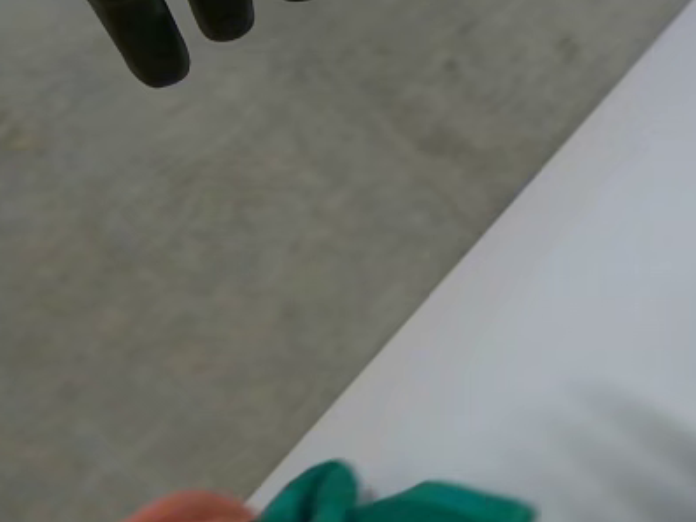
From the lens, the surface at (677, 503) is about 283 millimetres away.
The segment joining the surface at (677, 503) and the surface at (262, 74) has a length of 549 millimetres.
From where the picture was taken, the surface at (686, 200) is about 447 millimetres away.
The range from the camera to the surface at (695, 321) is 356 millimetres.
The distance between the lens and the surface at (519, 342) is 496 millimetres.
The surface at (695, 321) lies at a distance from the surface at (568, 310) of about 121 millimetres.
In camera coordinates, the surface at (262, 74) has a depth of 691 millimetres.
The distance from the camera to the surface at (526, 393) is 438 millimetres.
